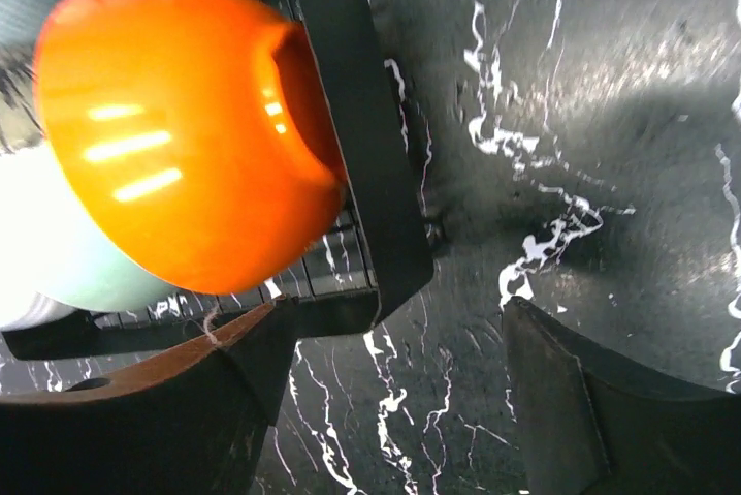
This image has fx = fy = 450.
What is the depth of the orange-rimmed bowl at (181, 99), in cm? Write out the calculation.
Actual size: about 7.7 cm
Edges: (63, 171), (324, 97)
Apparent size = sqrt((324 - 63)^2 + (171 - 97)^2) = 271 px
Distance = focal length * actual size / apparent size = 450 * 7.7 / 271 = 12.8 cm
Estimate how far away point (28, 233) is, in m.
0.157
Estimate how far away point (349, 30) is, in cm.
15.6
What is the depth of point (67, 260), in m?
0.164
